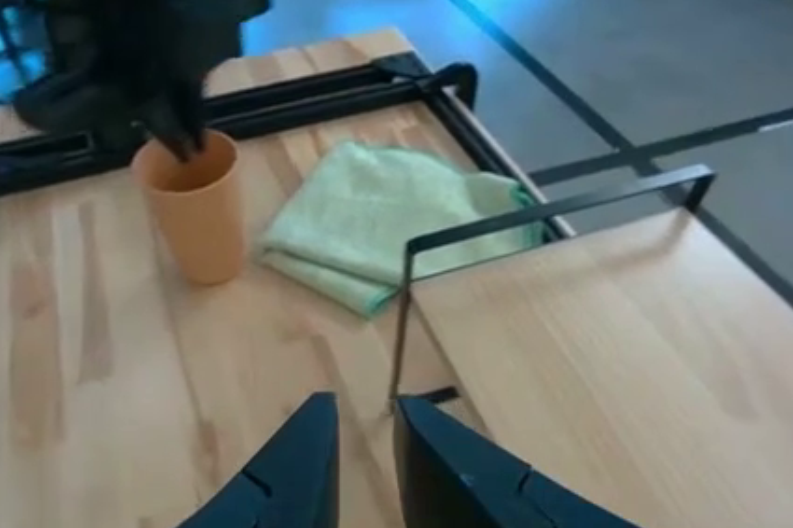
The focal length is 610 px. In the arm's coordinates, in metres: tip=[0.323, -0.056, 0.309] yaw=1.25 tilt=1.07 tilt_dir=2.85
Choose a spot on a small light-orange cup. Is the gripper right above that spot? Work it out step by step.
Small light-orange cup: pixel (194, 204)
Going straight down, the gripper lands: below the picture
Offset right in the picture ≈ -0.121 m
Offset up in the picture ≈ 0.323 m
Picture right, in the arm's axes = (cos(yaw), sin(yaw)) = (cos(1.25), sin(1.25)) = (0.315, 0.949)
Picture up, in the arm's axes = (-sin(yaw), cos(yaw)) = (-0.949, 0.315)
Move = offset right · picture right + offset up · picture up = -0.121 · (0.315, 0.949) + 0.323 · (-0.949, 0.315) = (-0.345, -0.013) m
Target = tip + move = (0.323, -0.056) + (-0.345, -0.013) = (-0.022, -0.069) m
Length of the move = √((-0.345)² + (-0.013)²) = 0.345 m
Lined up (within 0.02 m)? 0.345 ≥ 0.02, so no
